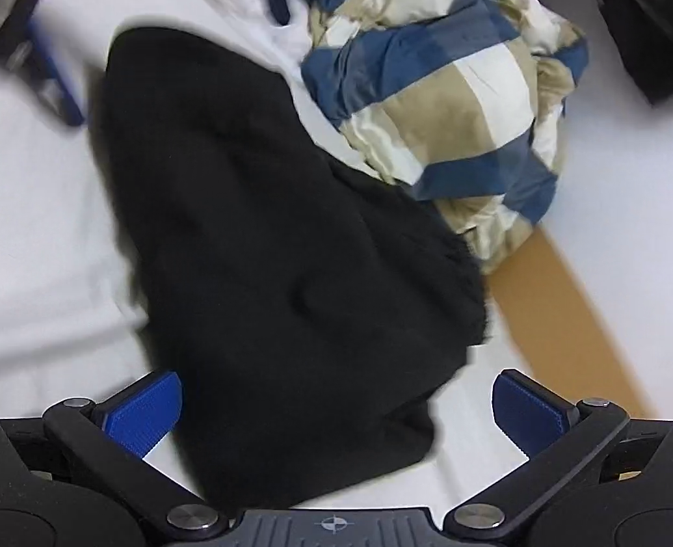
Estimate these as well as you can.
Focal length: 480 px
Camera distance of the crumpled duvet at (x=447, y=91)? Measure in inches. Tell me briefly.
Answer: In this image, the depth of the crumpled duvet at (x=447, y=91) is roughly 34.4in.
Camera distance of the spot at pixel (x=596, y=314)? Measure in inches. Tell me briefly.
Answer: In this image, the depth of the spot at pixel (x=596, y=314) is roughly 42.6in.
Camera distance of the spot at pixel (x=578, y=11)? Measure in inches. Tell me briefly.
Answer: In this image, the depth of the spot at pixel (x=578, y=11) is roughly 53.1in.
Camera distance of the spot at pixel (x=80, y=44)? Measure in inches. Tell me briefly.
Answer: In this image, the depth of the spot at pixel (x=80, y=44) is roughly 10.2in.
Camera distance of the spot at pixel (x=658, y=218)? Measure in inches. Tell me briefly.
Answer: In this image, the depth of the spot at pixel (x=658, y=218) is roughly 42.3in.
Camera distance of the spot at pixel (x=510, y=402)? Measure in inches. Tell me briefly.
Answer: In this image, the depth of the spot at pixel (x=510, y=402) is roughly 4.8in.
